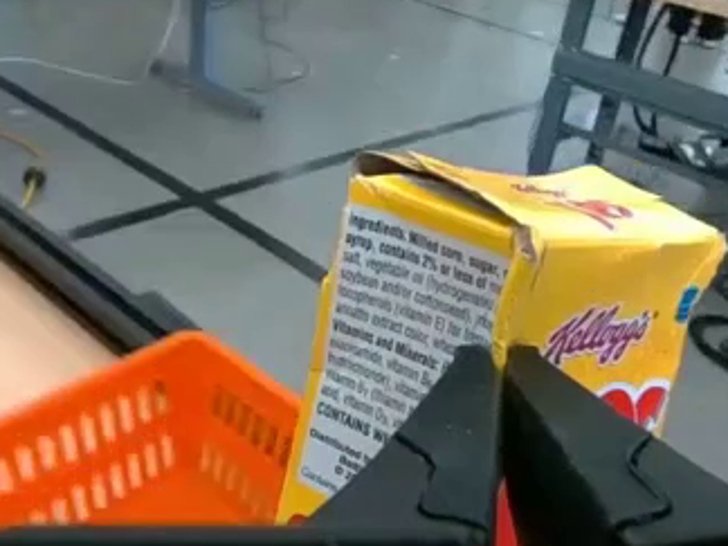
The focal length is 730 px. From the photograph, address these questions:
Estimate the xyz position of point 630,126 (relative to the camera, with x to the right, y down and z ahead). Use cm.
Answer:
(110.0, -60.1, 289.5)

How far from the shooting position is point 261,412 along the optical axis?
256 mm

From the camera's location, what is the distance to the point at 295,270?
6.611ft

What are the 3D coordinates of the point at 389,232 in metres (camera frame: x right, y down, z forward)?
(0.004, -0.006, 0.114)

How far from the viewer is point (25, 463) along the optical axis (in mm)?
236

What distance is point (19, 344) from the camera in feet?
1.120

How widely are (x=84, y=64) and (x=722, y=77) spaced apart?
271.0 centimetres

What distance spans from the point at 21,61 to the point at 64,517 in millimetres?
3337

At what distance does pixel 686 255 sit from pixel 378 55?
13.254 ft

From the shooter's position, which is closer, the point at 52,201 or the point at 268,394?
the point at 268,394

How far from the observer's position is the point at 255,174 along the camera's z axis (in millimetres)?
2520

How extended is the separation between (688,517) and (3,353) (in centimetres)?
33.5

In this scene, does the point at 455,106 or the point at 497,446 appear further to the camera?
the point at 455,106

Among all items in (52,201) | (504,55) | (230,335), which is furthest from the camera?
(504,55)

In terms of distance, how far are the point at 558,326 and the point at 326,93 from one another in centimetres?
333.8

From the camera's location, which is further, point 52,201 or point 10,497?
point 52,201

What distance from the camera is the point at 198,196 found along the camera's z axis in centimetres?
231.6

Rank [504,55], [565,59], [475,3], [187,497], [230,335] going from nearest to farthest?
1. [187,497]
2. [230,335]
3. [565,59]
4. [504,55]
5. [475,3]

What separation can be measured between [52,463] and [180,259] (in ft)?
5.923

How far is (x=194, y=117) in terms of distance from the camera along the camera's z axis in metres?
2.886

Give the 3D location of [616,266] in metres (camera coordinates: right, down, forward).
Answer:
(0.042, -0.001, 0.119)

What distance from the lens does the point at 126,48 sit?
349.5cm

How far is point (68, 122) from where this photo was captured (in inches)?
105.41
